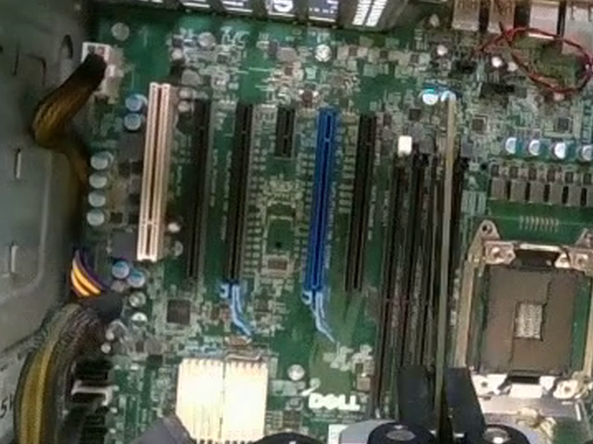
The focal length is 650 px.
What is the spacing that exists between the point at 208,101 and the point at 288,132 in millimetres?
42

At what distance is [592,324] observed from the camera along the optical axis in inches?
13.41

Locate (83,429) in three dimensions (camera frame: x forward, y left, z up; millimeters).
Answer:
(342, 105, -104)

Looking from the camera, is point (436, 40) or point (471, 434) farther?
point (436, 40)

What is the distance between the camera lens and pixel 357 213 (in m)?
0.33

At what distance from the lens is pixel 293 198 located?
339 mm

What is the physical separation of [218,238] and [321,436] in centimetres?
11.8

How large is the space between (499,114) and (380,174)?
0.07 metres

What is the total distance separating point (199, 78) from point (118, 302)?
120 millimetres

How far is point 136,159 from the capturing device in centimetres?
33.9

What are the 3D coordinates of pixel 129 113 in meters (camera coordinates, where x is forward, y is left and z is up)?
(0.337, 0.083, 0.055)

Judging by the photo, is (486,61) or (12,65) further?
(486,61)

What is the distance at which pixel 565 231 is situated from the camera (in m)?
0.34

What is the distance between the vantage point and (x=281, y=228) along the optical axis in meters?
0.34

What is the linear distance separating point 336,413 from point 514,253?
0.419ft

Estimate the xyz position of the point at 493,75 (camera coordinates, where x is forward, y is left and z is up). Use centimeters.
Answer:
(33.0, -10.3, 7.7)

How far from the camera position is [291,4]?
0.30m

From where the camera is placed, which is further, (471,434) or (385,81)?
(385,81)

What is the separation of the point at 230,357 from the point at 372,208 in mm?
105

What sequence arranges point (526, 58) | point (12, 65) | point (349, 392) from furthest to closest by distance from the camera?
1. point (349, 392)
2. point (526, 58)
3. point (12, 65)

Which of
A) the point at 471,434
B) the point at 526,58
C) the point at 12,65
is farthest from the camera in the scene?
the point at 526,58

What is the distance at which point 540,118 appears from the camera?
331 mm

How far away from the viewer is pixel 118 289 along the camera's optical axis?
1.105ft
